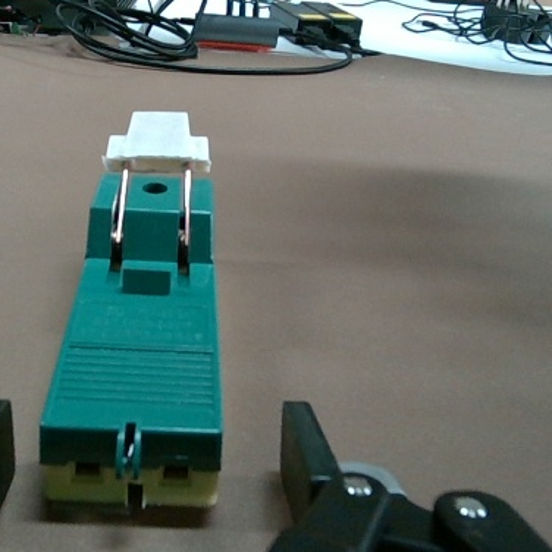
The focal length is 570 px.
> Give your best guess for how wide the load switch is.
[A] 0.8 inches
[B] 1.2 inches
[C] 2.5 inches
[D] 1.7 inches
D
